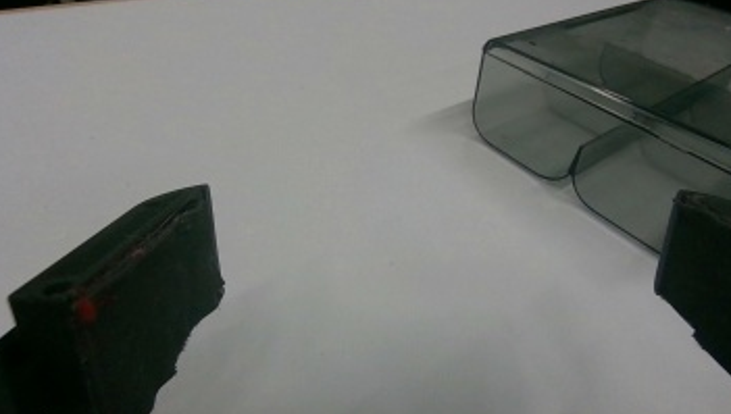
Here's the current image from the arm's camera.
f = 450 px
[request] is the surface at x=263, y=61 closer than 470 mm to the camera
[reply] Yes
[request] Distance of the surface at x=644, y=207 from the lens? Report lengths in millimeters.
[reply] ~171 mm
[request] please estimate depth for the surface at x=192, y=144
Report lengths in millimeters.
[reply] ~219 mm
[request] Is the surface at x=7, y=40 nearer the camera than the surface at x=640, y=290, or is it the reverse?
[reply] The surface at x=640, y=290
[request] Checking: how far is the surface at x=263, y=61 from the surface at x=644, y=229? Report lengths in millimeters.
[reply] ~234 mm
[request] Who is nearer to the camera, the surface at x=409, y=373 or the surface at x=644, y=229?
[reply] The surface at x=409, y=373
